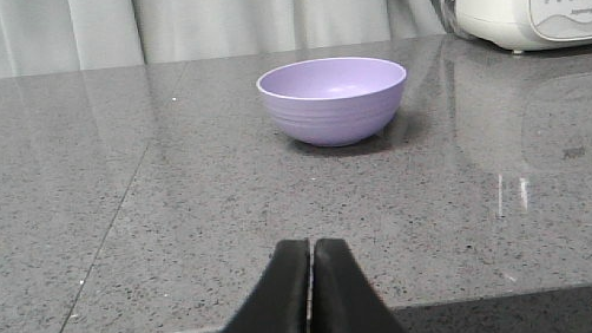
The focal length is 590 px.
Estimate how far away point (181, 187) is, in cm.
48.0
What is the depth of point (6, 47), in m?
0.89
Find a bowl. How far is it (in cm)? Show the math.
Pixel: (330, 102)
Endpoints: (263, 101), (400, 101)
Size in the image = 400 - 263 = 137 px
True size: about 11.7 cm
Distance = focal length * true size / size in the image = 590 * 11.7 / 137 = 50.4 cm
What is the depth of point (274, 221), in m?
0.41
